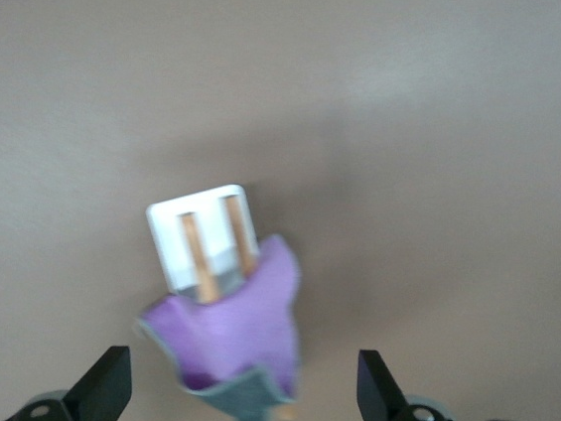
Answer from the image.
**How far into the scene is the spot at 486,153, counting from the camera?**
53.5 centimeters

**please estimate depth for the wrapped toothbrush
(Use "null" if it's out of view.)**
null

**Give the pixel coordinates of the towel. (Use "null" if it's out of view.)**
237,334

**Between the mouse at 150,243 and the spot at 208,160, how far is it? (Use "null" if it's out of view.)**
null

